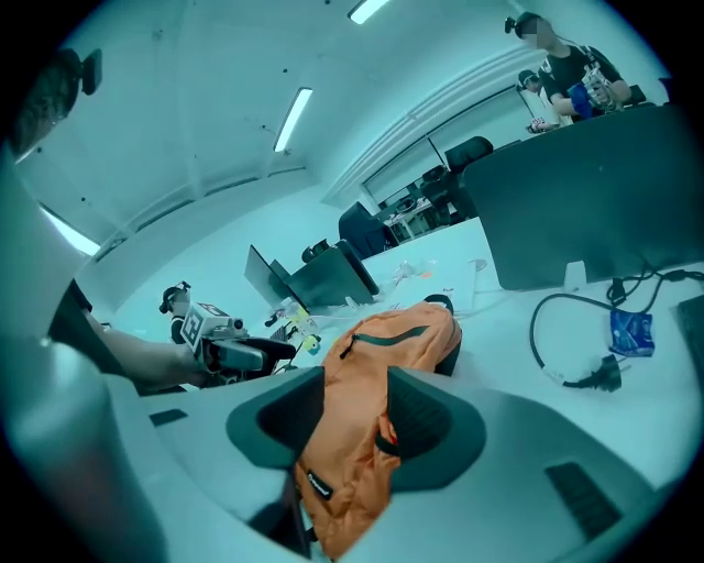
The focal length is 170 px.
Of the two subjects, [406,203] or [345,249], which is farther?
[406,203]

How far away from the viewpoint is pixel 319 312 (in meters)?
0.841

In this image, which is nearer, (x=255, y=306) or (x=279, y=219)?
(x=255, y=306)

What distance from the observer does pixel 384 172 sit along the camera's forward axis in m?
2.979

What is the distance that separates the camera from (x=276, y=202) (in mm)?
2924

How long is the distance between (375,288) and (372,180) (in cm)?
349.3

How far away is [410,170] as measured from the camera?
268.9 cm

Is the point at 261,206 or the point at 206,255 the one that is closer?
the point at 206,255

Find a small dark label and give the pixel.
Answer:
(318, 484)

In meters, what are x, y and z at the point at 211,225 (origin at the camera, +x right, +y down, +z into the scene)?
(-2.419, -0.982, 2.222)

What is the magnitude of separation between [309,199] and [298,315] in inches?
135.61

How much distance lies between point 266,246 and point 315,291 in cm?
241.9

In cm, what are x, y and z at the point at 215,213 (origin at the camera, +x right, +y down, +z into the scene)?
(-243.3, -122.2, 227.2)

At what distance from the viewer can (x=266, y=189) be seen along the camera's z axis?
285.2 centimetres

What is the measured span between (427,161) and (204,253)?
407.7 centimetres

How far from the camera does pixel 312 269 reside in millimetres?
681

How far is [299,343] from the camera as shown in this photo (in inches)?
26.77

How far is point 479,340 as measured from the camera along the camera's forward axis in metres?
0.230
